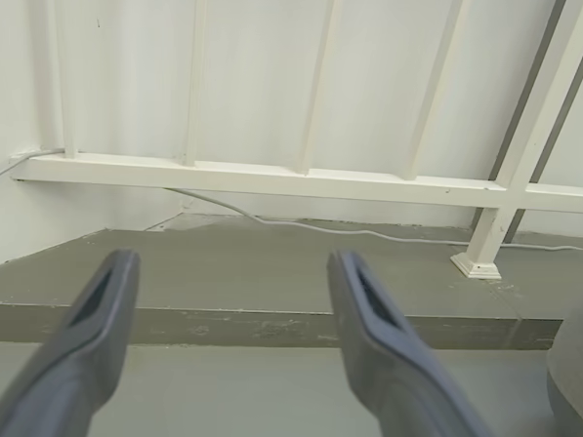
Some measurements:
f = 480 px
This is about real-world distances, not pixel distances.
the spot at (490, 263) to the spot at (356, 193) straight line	33.5 cm
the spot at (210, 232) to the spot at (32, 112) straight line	40.6 cm
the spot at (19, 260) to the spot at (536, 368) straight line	90.3 cm
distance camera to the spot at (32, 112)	67.6 cm
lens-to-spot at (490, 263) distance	97.6 cm
